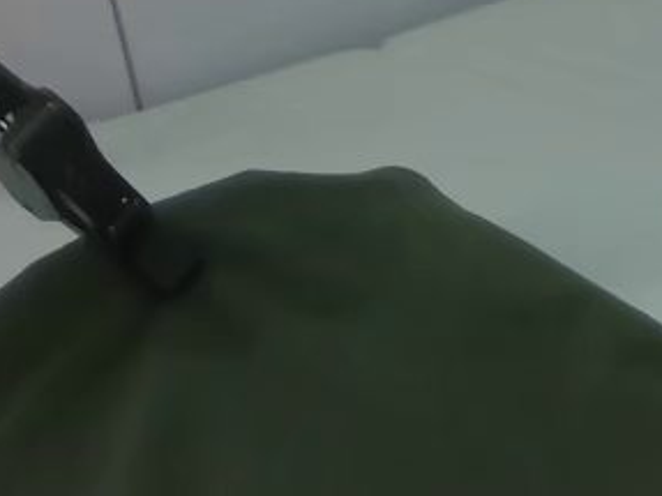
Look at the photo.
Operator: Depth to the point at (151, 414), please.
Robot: 19.7 in.
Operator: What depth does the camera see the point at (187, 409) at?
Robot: 19.7 in.
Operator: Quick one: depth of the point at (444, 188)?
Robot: 26.5 in.
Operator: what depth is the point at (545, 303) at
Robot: 20.6 in.
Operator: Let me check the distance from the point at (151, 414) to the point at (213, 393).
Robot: 0.9 in.
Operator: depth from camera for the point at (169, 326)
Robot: 22.1 in.
